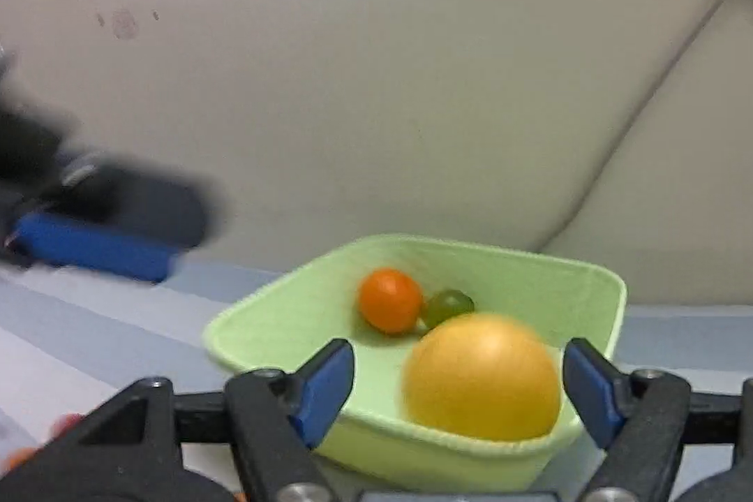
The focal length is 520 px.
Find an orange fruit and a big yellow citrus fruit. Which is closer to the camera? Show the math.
Orange fruit: pixel (389, 299), depth ≈ 31.6 cm
Big yellow citrus fruit: pixel (481, 378), depth ≈ 19.6 cm
Depths: 19.6 < 31.6
Answer: big yellow citrus fruit
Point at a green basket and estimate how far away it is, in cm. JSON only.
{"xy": [563, 299], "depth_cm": 31.5}
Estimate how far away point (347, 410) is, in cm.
18.0
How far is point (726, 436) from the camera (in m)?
0.083
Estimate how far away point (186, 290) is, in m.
0.390
